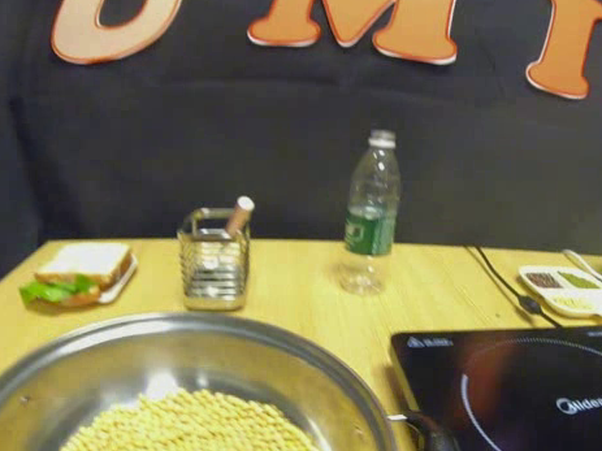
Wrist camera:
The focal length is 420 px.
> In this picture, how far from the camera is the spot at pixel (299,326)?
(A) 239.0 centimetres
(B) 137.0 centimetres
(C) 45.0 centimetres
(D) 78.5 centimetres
C
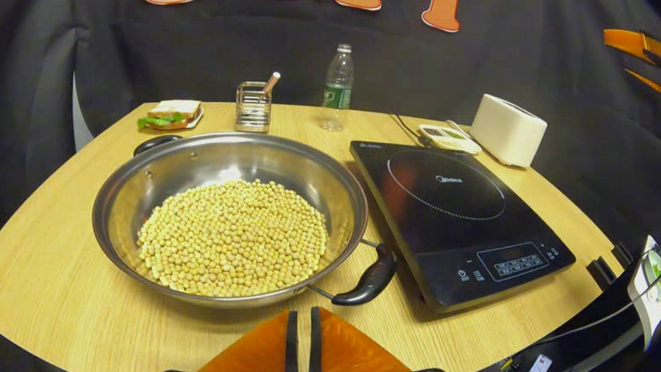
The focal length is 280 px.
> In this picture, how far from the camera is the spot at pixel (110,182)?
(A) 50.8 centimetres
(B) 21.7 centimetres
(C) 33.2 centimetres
B
